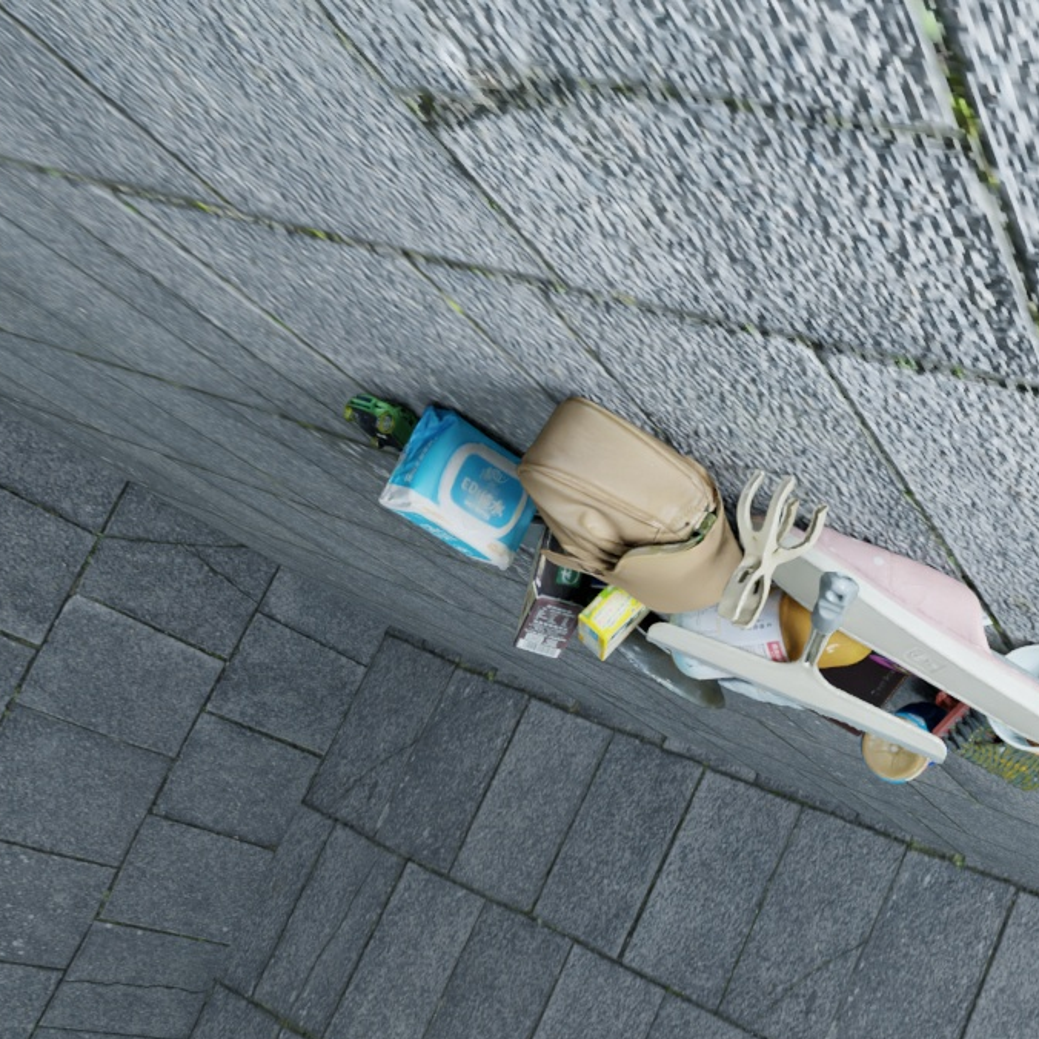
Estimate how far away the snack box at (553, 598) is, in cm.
118.0
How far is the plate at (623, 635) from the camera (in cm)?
132.4
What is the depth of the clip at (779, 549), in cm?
92.1
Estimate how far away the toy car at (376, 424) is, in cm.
119.2
